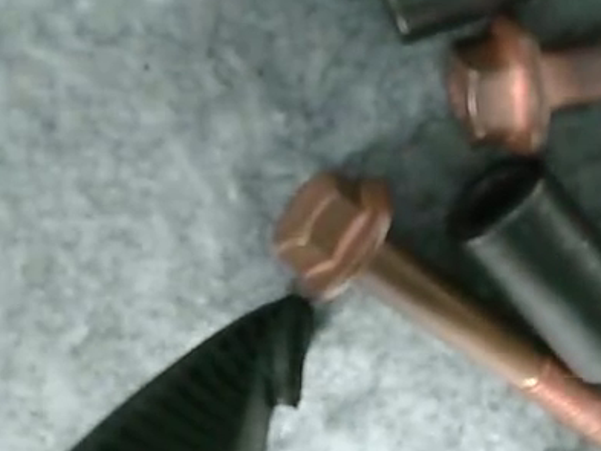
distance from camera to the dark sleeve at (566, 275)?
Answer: 95 millimeters.
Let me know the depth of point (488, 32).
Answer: 88 millimeters.
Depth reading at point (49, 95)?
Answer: 97 millimeters.
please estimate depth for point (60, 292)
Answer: 110 millimeters.
